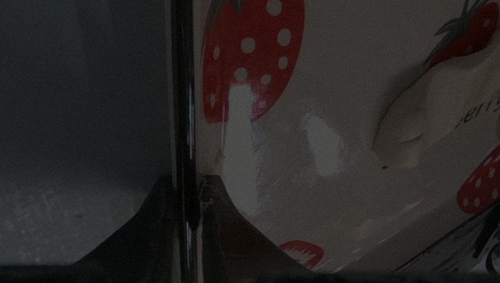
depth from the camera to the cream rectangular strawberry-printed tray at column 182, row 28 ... 10.8 centimetres
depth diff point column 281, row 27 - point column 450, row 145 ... -14.3 centimetres
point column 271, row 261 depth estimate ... 8.3 centimetres
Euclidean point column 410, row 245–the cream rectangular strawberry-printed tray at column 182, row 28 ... 28.7 centimetres
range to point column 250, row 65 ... 13.8 centimetres
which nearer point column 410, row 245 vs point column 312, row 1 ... point column 312, row 1
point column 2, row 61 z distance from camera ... 9.3 centimetres
